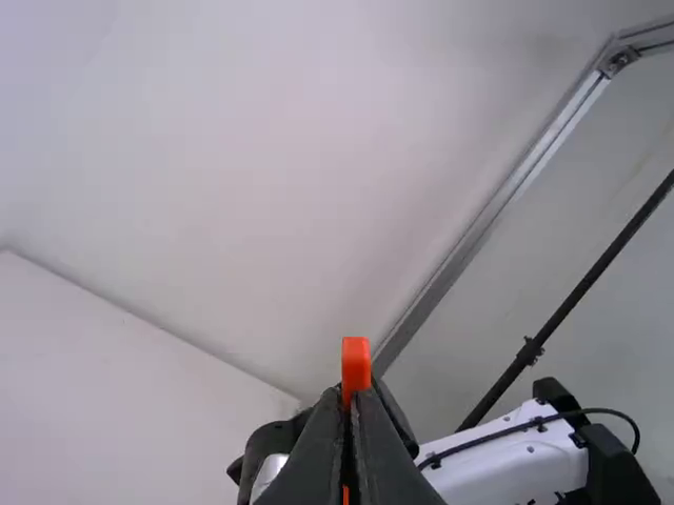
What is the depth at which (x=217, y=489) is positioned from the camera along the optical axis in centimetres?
63.4

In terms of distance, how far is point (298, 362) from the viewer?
0.957m

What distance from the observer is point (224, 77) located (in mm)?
782

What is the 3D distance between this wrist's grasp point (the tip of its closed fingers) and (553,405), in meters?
0.356

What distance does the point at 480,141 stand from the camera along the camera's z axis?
858mm

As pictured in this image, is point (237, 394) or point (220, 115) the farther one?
point (237, 394)

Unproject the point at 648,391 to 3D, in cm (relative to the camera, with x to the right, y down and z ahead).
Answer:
(77.4, 34.7, 104.3)

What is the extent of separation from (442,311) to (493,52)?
1.816 ft

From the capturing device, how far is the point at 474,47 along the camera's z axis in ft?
2.642

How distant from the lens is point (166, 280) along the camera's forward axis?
878 mm

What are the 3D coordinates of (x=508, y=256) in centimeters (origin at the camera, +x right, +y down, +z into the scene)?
(36.3, -0.1, 92.0)

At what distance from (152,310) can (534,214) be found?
2.827 ft

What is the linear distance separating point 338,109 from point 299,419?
0.650 meters

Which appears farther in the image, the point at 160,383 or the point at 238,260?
the point at 238,260

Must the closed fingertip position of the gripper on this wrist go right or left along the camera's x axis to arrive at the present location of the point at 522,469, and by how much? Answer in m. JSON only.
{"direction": "right", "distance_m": 0.146}

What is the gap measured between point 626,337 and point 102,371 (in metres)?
1.141

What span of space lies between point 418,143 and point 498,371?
58.0 cm

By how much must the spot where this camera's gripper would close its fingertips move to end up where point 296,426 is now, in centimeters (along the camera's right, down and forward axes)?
(-3.9, 9.7, 22.1)

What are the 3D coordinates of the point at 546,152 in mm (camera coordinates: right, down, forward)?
(414, -217, 846)

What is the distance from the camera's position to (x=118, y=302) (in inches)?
34.66

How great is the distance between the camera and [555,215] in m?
0.901

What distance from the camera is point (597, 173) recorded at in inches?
34.73

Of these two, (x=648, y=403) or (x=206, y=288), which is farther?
(x=648, y=403)

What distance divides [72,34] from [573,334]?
1199 millimetres

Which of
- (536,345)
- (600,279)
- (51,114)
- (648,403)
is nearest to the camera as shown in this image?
(536,345)

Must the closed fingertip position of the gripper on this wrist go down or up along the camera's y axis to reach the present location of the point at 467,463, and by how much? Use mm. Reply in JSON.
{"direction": "down", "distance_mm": 138}

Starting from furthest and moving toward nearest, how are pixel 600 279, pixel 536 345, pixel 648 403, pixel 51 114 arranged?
pixel 648 403 > pixel 600 279 > pixel 51 114 > pixel 536 345
